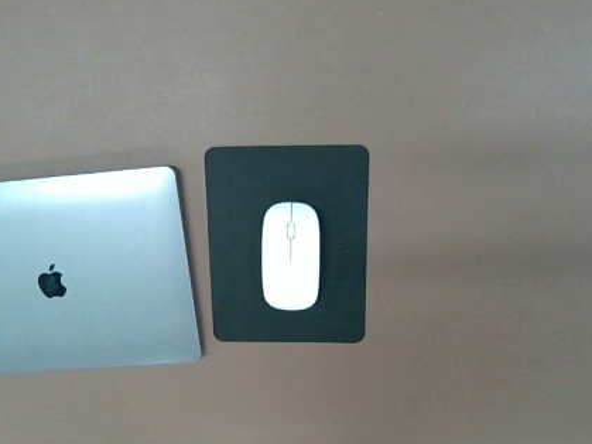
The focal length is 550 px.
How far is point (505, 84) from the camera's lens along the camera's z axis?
53.5cm

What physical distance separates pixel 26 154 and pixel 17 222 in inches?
2.78

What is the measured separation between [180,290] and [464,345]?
309mm

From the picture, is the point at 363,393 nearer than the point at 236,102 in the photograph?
No

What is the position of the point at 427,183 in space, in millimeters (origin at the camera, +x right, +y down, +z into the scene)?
(130, -38, 553)

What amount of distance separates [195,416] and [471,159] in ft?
1.33

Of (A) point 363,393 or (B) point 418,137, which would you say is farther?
(A) point 363,393

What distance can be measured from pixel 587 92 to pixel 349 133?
0.744 ft

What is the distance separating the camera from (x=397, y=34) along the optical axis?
20.86 inches

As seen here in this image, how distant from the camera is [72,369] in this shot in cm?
59.7

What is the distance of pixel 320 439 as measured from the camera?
23.83 inches

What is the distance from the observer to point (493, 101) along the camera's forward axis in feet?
1.76

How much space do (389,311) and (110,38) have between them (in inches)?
15.30

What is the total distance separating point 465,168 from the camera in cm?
55.0

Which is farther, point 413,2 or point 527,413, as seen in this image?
point 527,413

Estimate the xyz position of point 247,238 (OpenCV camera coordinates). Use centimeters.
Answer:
(-5.0, 1.8, 56.7)

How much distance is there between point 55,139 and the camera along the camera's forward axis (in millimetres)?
554

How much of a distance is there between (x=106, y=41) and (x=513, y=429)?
590 millimetres

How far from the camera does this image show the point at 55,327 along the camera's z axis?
0.58 meters

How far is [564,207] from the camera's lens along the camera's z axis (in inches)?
21.79

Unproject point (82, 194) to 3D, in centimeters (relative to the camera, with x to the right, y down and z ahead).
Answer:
(-21.7, -2.7, 55.6)
